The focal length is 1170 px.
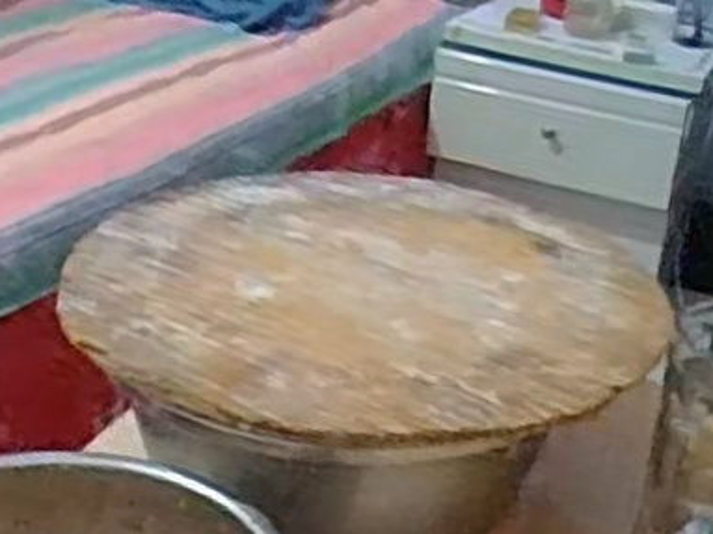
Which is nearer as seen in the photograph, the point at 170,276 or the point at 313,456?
the point at 313,456

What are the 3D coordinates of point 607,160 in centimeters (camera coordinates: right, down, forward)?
(42.0, -17.8, 192.5)

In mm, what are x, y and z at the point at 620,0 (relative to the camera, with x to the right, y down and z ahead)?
(499, -505, 2163)

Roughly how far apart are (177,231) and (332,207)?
11.3cm

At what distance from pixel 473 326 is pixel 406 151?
50.66 inches

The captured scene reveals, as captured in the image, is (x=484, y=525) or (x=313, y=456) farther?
(x=484, y=525)

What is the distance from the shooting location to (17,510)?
626 mm

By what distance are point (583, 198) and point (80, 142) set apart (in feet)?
2.984

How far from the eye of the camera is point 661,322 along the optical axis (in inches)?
28.32

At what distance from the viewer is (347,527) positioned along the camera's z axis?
2.202 ft

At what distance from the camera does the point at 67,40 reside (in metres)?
1.747

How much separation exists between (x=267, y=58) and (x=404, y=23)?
300mm

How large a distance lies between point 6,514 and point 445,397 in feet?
0.748

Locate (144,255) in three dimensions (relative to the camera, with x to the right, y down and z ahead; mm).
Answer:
(-128, -7, 743)

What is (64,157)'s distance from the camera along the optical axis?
1.356 meters

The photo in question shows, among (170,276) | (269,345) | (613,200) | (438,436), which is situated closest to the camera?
(438,436)

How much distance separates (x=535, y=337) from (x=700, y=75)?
129.1 cm

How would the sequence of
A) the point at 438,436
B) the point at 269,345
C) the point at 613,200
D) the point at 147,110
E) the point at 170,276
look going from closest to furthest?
the point at 438,436
the point at 269,345
the point at 170,276
the point at 147,110
the point at 613,200

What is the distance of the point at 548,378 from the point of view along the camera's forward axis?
24.68 inches

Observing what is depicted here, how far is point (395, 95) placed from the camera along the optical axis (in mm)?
1860

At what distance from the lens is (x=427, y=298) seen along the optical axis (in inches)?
28.14

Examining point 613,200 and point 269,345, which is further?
point 613,200

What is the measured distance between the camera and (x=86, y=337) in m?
0.653
